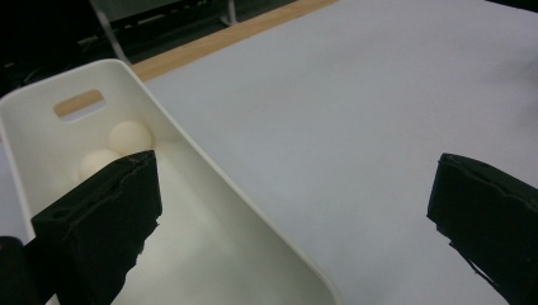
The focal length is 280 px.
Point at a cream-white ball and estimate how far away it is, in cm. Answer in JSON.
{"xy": [130, 136], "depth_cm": 28.1}
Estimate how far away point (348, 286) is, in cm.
20.0
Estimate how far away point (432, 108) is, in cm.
32.3
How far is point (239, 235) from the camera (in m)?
0.209
